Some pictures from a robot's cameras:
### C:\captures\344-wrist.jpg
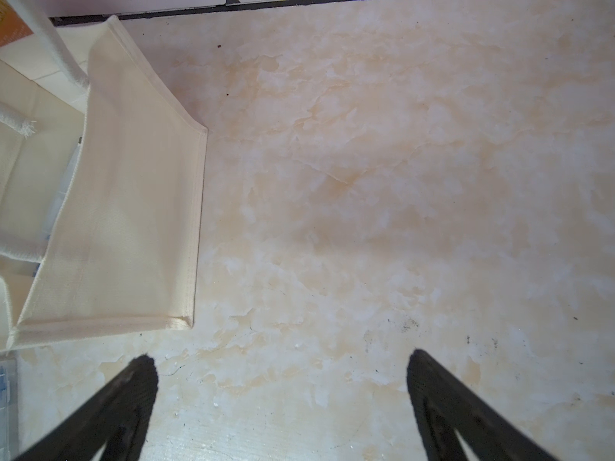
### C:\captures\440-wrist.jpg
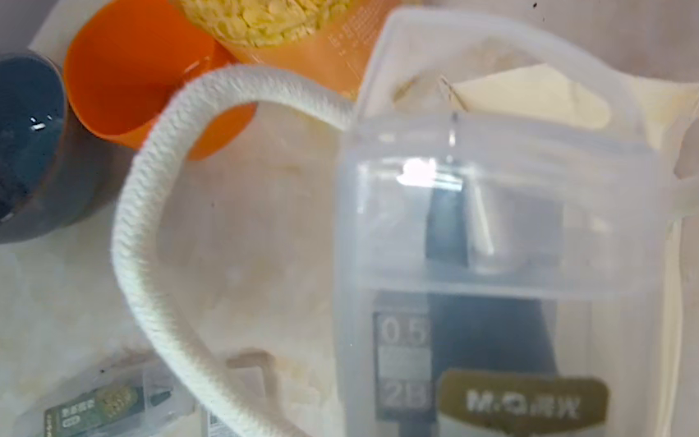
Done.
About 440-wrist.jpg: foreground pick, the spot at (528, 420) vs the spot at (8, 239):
the spot at (528, 420)
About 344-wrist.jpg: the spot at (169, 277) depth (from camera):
255 millimeters
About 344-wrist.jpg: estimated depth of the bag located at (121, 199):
195 millimeters
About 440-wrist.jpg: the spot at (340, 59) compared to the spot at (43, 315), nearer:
the spot at (340, 59)
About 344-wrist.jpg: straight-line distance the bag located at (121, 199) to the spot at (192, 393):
192 millimeters
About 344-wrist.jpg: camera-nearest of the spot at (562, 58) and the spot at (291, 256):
the spot at (291, 256)
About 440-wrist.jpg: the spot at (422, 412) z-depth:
72 millimeters
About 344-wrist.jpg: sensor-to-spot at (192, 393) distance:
258 millimeters
